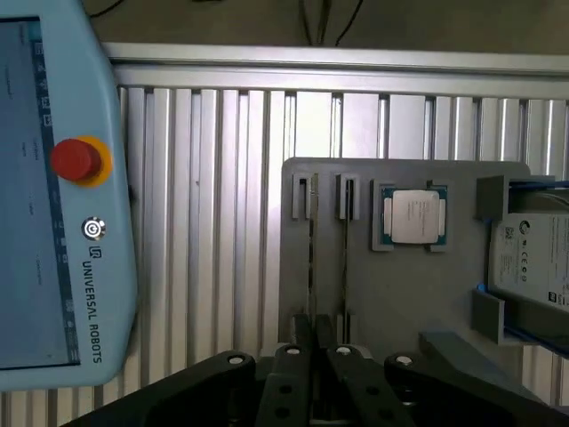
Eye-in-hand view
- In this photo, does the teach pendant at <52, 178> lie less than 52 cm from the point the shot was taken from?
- yes
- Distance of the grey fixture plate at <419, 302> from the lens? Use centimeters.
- 28.9 cm.
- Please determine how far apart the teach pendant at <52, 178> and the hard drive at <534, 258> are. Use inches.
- Just about 13.6 in.
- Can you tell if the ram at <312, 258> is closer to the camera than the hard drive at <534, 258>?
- no
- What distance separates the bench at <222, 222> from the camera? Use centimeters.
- It's roughly 29.9 cm from the lens.
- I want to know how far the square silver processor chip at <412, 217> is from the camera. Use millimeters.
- Roughly 275 mm.
